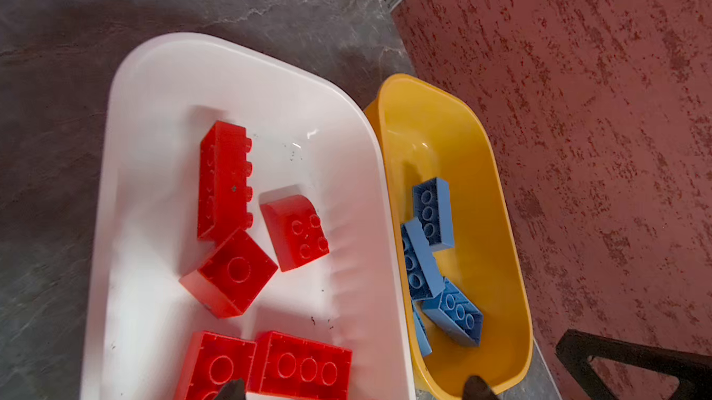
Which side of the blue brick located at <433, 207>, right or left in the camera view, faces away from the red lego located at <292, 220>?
right
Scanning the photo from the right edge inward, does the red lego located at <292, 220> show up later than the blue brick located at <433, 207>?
yes
